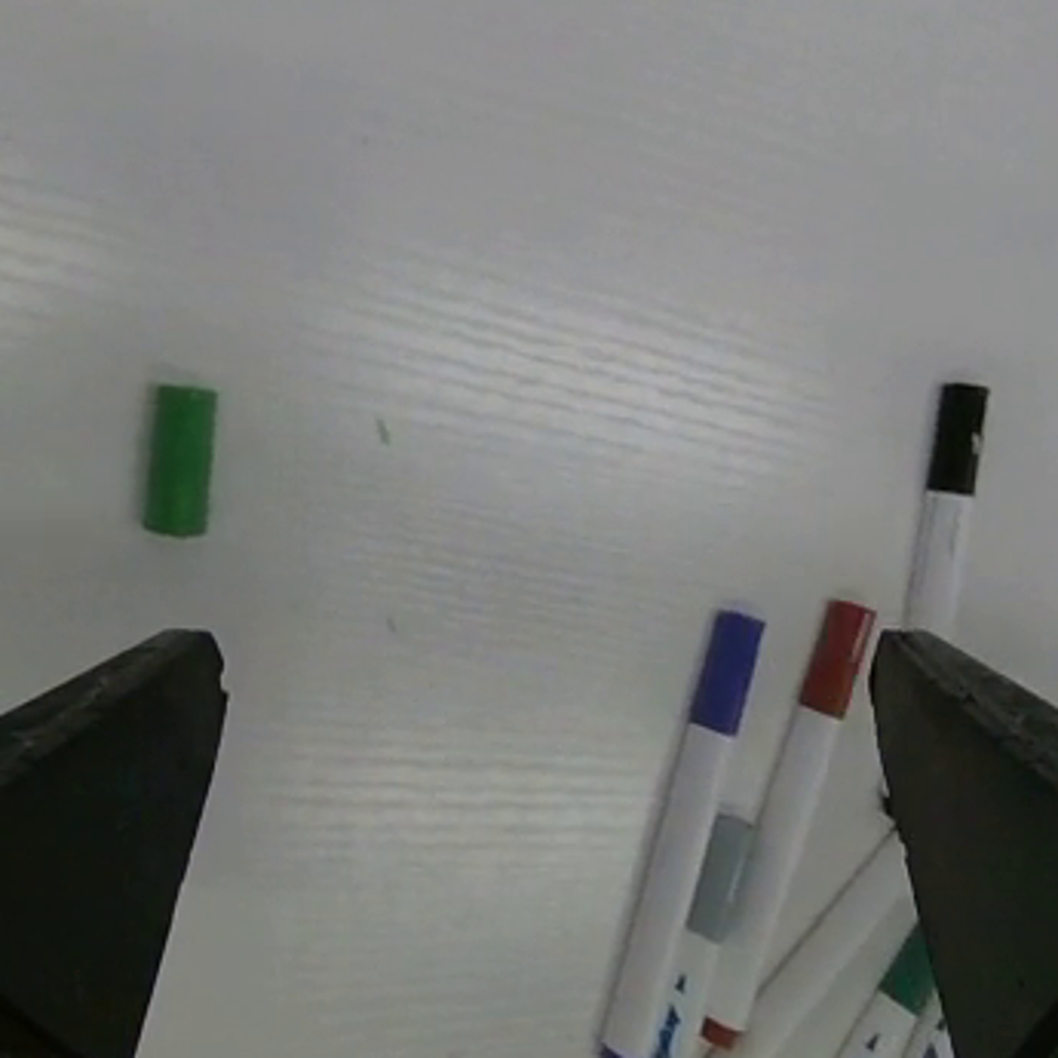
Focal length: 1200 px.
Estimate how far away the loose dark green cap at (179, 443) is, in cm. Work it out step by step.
Physical size ≈ 3.1 cm
Edges: (174, 538), (183, 385)
Apparent size = √((183 − 174)² + (538 − 385)²) = 153 px
Depth = focal length × physical size ÷ apparent size = 1200 × 3.1 ÷ 153 = 24.3 cm
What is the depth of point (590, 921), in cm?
30.0
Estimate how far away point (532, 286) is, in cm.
27.4
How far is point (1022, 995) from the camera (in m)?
0.10
